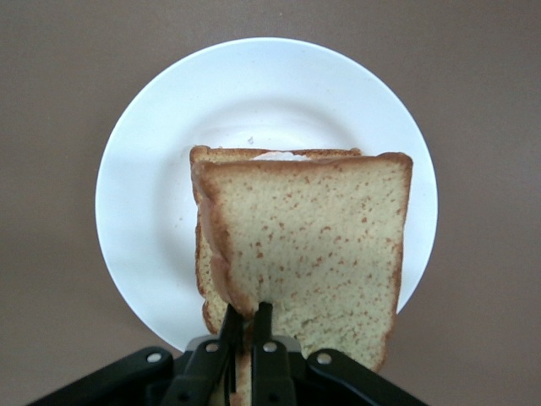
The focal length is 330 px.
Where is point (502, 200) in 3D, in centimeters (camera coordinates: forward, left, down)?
(25.0, -17.8, -0.3)

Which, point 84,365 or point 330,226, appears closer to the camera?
point 330,226

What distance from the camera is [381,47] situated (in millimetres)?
233

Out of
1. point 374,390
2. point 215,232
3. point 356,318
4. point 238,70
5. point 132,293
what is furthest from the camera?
point 132,293

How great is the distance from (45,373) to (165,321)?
0.128m

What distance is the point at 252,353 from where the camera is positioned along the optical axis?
11.6cm

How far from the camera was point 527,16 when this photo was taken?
230 mm

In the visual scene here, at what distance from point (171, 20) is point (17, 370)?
0.993ft

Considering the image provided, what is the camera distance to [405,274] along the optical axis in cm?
22.7

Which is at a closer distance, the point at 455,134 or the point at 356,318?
the point at 356,318

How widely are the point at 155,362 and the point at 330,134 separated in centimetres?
17.7

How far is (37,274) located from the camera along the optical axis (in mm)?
256

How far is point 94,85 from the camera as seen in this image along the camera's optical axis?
0.770 feet

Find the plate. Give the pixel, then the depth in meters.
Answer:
[161,169], 0.229 meters

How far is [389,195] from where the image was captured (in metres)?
0.162

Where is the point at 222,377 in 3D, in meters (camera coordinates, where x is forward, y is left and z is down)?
(0.106, 0.016, 0.057)

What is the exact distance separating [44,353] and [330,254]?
0.851 feet

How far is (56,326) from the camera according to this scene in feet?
0.861
